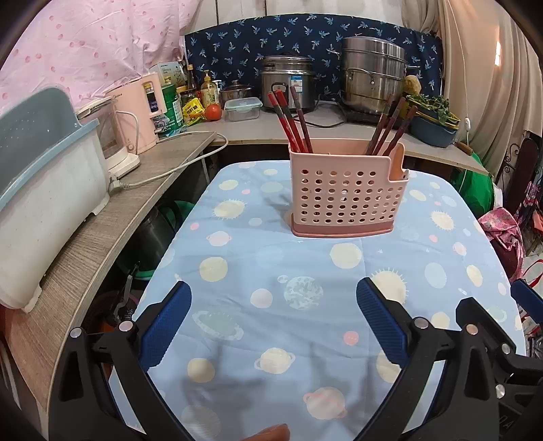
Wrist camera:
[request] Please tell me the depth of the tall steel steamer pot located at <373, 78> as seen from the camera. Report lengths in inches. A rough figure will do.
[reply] 22 inches
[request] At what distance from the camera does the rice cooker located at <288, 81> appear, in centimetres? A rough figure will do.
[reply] 70 centimetres
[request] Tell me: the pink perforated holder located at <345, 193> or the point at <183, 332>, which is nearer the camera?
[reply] the point at <183, 332>
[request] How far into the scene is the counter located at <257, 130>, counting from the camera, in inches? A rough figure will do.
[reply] 26 inches
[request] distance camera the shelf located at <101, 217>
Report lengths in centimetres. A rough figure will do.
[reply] 31 centimetres
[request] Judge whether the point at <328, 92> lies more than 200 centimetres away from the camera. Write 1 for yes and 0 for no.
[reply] 0
